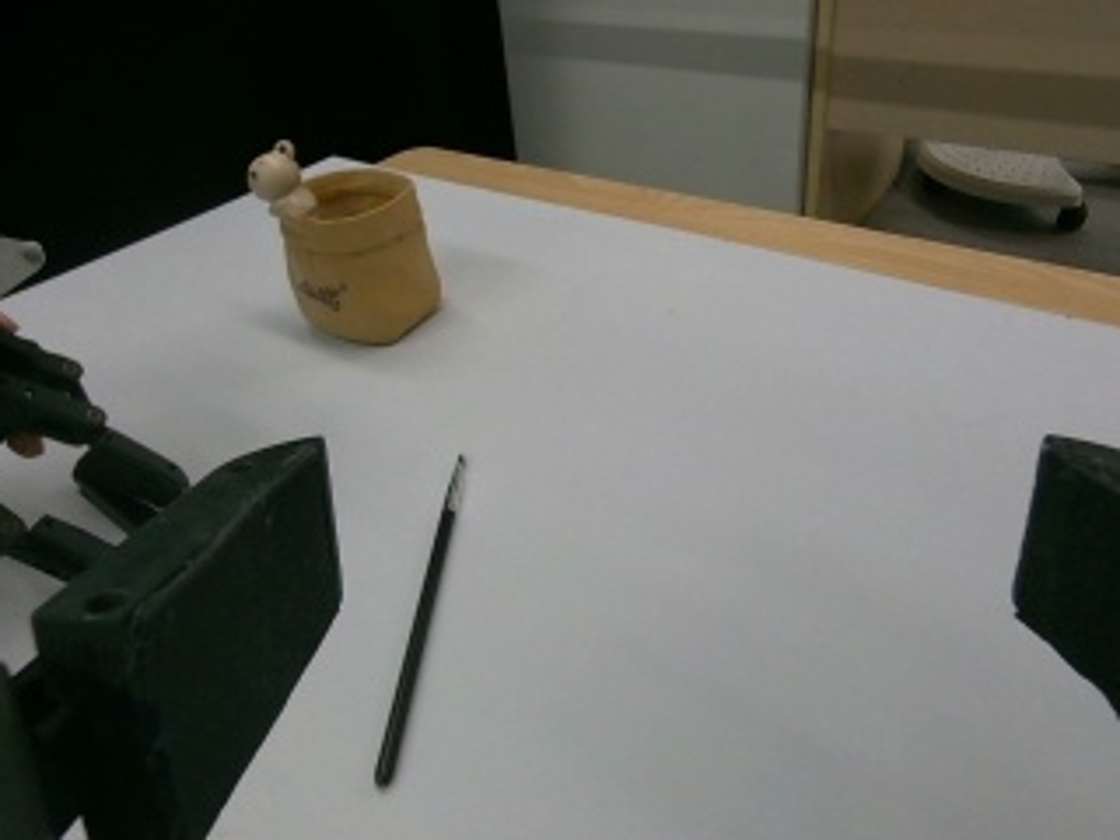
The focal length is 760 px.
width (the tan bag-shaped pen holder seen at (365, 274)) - 7 cm
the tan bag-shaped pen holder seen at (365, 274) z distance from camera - 40 cm
